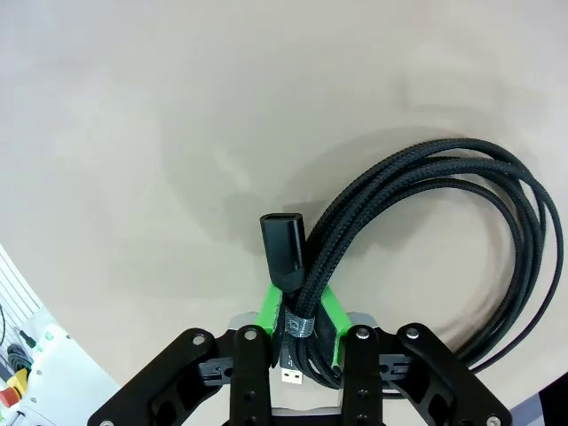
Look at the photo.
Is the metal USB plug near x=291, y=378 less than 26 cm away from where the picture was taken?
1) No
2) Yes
2
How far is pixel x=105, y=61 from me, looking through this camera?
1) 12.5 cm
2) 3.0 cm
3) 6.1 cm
1
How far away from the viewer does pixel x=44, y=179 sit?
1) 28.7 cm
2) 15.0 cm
2
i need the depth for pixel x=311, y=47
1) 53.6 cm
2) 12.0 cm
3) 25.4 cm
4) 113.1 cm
2
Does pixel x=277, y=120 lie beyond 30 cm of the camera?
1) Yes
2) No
2
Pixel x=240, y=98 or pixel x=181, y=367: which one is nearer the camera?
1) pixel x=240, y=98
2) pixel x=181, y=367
2
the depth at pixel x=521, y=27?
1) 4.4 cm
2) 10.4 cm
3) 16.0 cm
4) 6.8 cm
2
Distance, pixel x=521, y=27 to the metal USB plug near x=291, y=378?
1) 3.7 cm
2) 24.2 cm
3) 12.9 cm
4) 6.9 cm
2
